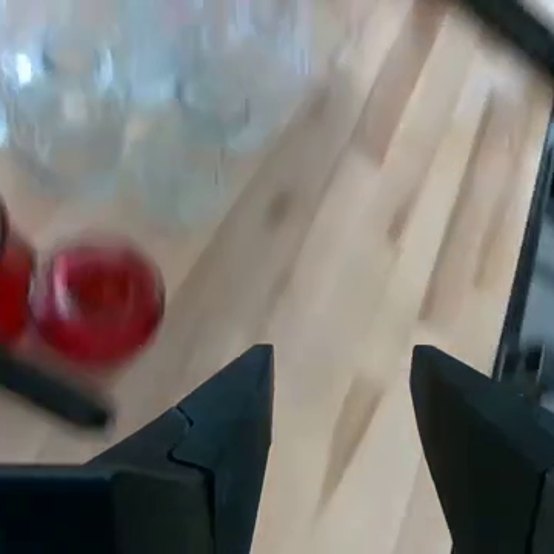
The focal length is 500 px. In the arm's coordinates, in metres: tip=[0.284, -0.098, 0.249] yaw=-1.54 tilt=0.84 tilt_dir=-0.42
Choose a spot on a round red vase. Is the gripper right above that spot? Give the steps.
Round red vase: pixel (97, 297)
Going straight down, the gripper lands at: (149, 444)
Error right in the image ~ -0.051 m
Error up in the image ~ 0.040 m
Image right, in the arm's axes = (cos(yaw), sin(yaw)) = (cos(-1.54), sin(-1.54)) = (0.031, -1.000)
Image up, in the arm's axes = (-sin(yaw), cos(yaw)) = (1.000, 0.031)
Move = error right * image right + error up * image up = -0.051 * (0.031, -1.000) + 0.040 * (1.000, 0.031) = (0.038, 0.052) m
Goal = tip + move = (0.284, -0.098) + (0.038, 0.052) = (0.322, -0.046) m
Distance to move = sqrt(0.038**2 + 0.052**2) = 0.064 m
Lined up (within 0.02 m)? 0.064 >= 0.02, so no
